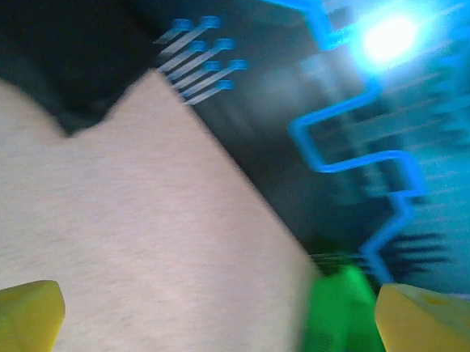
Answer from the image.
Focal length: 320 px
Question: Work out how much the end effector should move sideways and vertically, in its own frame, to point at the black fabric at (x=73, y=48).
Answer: It's 17.2 cm to the left and 4.8 cm up.

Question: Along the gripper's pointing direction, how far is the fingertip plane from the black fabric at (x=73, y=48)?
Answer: About 32.5 cm, forward only.

